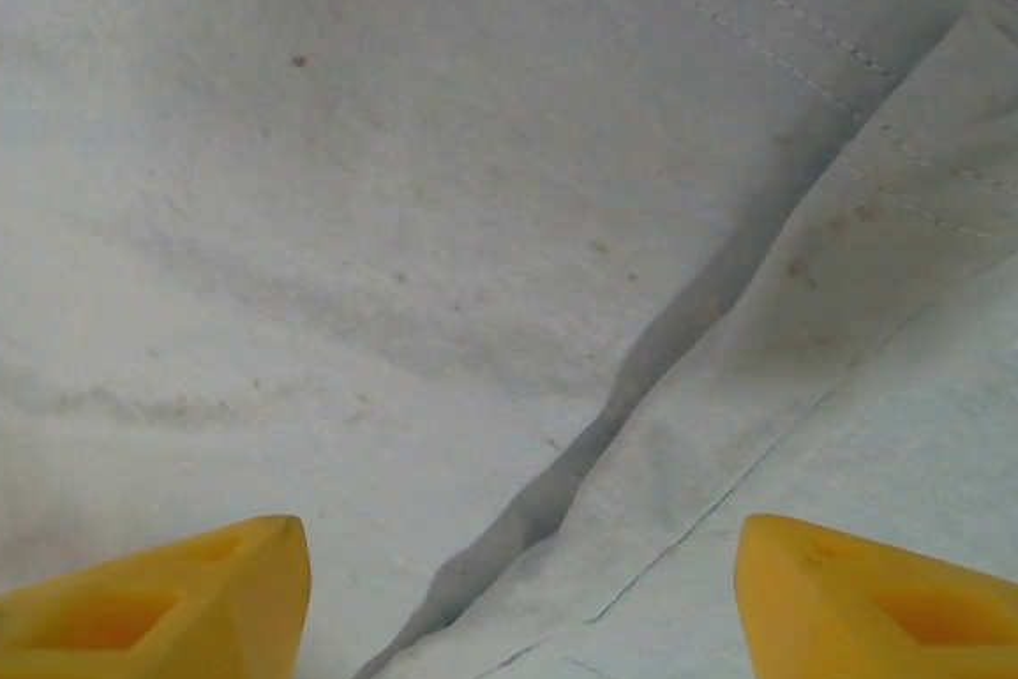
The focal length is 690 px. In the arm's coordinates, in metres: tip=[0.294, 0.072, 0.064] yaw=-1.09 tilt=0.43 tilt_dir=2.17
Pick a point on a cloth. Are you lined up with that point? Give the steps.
Cloth: at (360, 179)
Spot straight below the gripper: (625, 359)
Offset right in the picture ~ -0.056 m
Offset up in the picture ~ 0.029 m
Picture right, in the arm's axes = (cos(yaw), sin(yaw)) = (cos(-1.09), sin(-1.09)) = (0.462, -0.887)
Picture up, in the arm's axes = (-sin(yaw), cos(yaw)) = (0.887, 0.462)
Move = offset right * picture right + offset up * picture up = -0.056 * (0.462, -0.887) + 0.029 * (0.887, 0.462) = (0.000, 0.063) m
New position = tip + move = (0.294, 0.072) + (0.000, 0.063) = (0.294, 0.135) m
Distance to move = sqrt(0.000**2 + 0.063**2) = 0.063 m
Lined up (within 0.02 m)? 0.063 >= 0.02, so no
